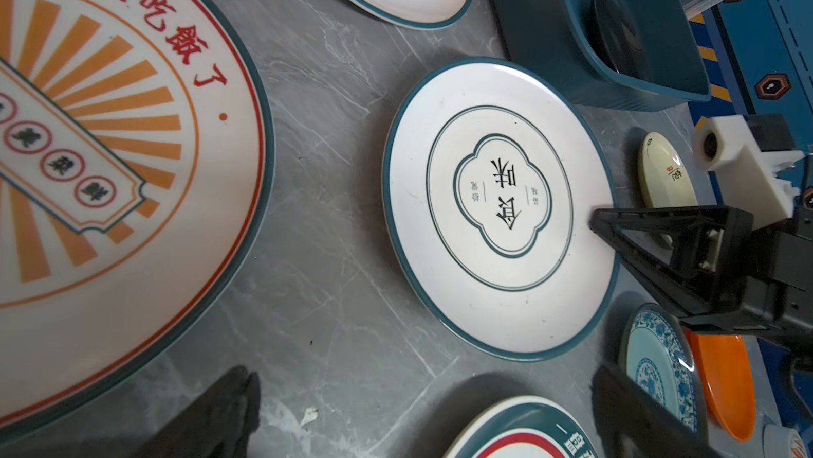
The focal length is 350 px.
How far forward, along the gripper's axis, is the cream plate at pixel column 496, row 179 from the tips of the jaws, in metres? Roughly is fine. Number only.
0.16

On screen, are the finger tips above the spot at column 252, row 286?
no

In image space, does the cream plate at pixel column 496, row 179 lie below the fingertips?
no

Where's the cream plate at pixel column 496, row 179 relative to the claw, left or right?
right

